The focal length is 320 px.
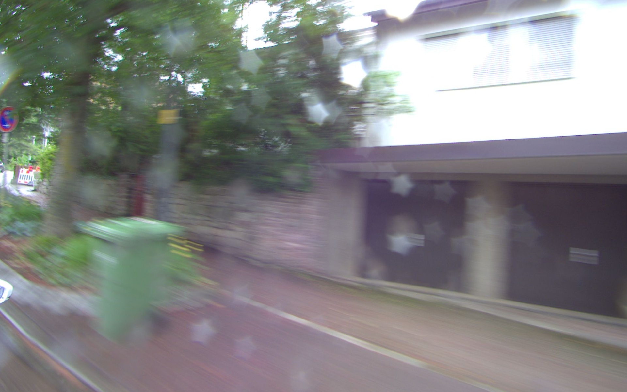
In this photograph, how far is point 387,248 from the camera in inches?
296

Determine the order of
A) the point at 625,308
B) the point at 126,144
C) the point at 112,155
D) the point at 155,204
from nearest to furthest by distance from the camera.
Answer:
the point at 625,308
the point at 155,204
the point at 126,144
the point at 112,155

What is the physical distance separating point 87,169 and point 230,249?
34.1ft

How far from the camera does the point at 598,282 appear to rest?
585 cm

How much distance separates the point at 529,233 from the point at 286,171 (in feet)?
16.6

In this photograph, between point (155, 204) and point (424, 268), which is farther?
point (155, 204)

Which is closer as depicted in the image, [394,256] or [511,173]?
[511,173]

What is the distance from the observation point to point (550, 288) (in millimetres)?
6166

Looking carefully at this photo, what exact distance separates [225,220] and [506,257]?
6197mm

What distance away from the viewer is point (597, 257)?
5.91 metres

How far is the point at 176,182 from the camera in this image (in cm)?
909

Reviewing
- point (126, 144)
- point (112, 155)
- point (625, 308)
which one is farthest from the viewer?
point (112, 155)

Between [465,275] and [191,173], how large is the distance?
7.13 meters

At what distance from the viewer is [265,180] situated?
22.7 ft

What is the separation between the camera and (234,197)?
25.1 ft

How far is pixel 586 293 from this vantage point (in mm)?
5923

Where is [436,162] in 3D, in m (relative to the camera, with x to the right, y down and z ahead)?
(2.31, -0.77, 6.15)

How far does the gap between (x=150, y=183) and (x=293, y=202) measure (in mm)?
5167

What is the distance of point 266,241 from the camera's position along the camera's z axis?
22.9 ft

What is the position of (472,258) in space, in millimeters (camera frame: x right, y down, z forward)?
(3319, 1094, 6779)

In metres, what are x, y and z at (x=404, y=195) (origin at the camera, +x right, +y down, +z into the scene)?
(2.07, -0.20, 7.43)

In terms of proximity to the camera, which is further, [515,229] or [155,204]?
[155,204]

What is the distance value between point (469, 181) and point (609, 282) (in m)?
2.91
